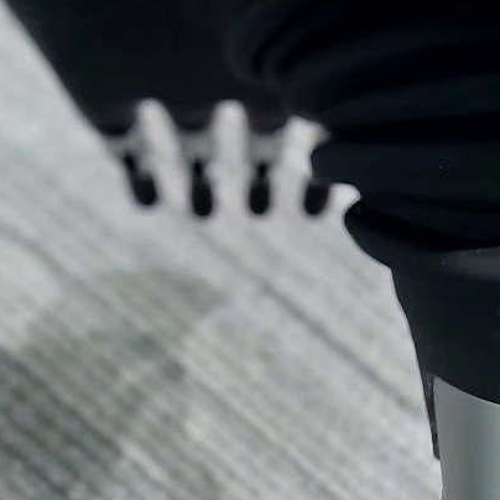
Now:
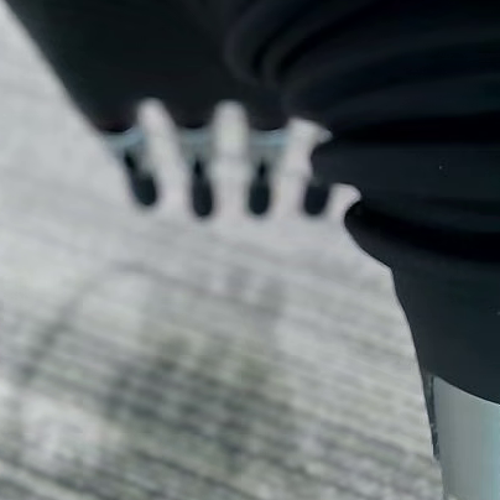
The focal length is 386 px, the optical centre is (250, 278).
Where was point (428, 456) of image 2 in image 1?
[142, 466]
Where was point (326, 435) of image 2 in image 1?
[47, 409]
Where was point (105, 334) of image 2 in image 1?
out of view
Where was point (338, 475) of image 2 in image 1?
[35, 453]
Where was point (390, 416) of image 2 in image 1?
[126, 415]
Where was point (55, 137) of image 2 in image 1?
out of view
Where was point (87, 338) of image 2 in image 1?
out of view
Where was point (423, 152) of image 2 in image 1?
on the gripper
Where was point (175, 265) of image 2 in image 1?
out of view
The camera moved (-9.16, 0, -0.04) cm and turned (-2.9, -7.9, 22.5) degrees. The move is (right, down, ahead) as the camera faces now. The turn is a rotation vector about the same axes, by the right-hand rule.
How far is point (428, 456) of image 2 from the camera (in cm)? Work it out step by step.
Match in image 1: (142, 466)
Lens distortion: small
With the camera's turn undone = (142, 466) rotated by (2.9, 7.9, -22.5) degrees = (271, 456)
Shift in x = 271 - 428 = -157 px
Pixels from centre = 271 - 250 = 21 px
Depth = (focal length * move right - pixels from centre * move ahead) / shift = (386 * (-9.16) - 21 * (-0.04)) / (-157) = (-3535.76 - (-0.84)) / (-157) = -3534.92 / (-157) = 22.5 cm
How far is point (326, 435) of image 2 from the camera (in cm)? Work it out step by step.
Match in image 1: (47, 409)
Lens distortion: small
With the camera's turn undone = (47, 409) rotated by (2.9, 7.9, -22.5) degrees = (169, 435)
Shift in x = 169 - 326 = -157 px
Pixels from centre = 169 - 250 = -81 px
Depth = (focal length * move right - pixels from centre * move ahead) / shift = (386 * (-9.16) - (-81) * (-0.04)) / (-157) = (-3535.76 - 3.24) / (-157) = -3539 / (-157) = 22.5 cm
